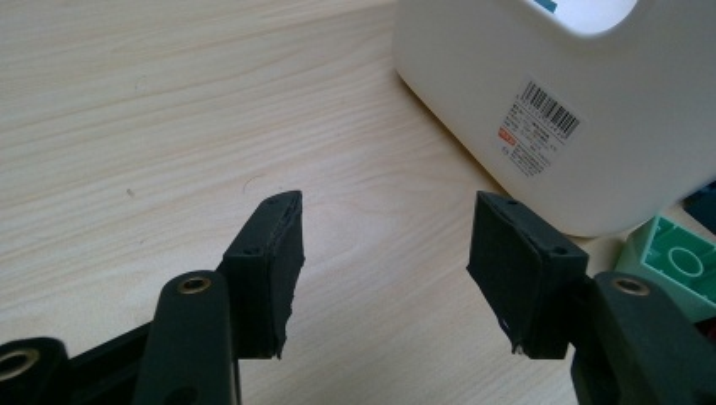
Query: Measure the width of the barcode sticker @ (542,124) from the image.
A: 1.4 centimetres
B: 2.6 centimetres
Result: B
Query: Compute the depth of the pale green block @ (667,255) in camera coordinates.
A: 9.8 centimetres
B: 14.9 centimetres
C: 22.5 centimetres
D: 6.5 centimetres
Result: B
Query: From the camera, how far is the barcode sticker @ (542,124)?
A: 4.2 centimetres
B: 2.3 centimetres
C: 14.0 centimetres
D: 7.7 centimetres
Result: C
